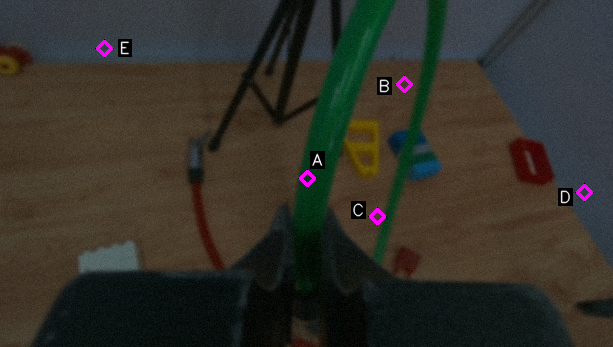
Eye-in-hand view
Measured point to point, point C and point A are 471 millimeters apart.
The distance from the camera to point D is 708 millimeters.
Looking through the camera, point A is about 102 millimeters away.
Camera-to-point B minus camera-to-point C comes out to 186 millimeters.
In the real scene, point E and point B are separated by 624 millimeters, point to point.
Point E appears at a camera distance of 563 millimeters.
